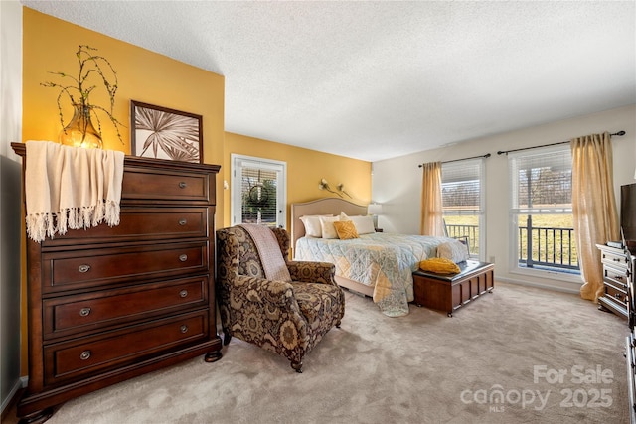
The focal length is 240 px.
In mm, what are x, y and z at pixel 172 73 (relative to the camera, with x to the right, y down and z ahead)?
(-1306, -1239, 2143)

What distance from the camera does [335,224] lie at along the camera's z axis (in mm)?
4172

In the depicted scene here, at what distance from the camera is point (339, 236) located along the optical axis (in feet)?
13.4

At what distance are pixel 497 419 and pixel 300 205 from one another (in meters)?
3.82

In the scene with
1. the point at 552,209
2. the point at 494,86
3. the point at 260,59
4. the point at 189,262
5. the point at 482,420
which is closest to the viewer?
the point at 482,420

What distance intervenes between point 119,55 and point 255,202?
2.64 m

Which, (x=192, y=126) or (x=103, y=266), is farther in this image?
(x=192, y=126)

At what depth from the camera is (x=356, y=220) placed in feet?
16.0

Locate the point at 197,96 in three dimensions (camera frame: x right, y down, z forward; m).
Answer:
(-1.15, -1.10, 2.27)

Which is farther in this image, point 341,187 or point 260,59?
point 341,187

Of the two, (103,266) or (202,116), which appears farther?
(202,116)

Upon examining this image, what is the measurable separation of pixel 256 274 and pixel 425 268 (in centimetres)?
213

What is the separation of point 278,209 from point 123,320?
3.18 m

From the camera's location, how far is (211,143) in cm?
234

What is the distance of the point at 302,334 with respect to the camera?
5.45ft

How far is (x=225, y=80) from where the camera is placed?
8.04 ft

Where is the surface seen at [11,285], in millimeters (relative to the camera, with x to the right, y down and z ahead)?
(-1900, 456, 1480)

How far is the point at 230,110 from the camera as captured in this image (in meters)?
3.17

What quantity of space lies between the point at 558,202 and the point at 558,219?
12.0 inches

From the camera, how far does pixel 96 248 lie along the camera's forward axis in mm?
1413

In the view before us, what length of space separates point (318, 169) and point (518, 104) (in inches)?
131

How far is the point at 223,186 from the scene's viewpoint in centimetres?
252

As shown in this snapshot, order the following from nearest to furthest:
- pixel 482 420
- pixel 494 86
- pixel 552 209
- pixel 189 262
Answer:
pixel 482 420
pixel 189 262
pixel 494 86
pixel 552 209
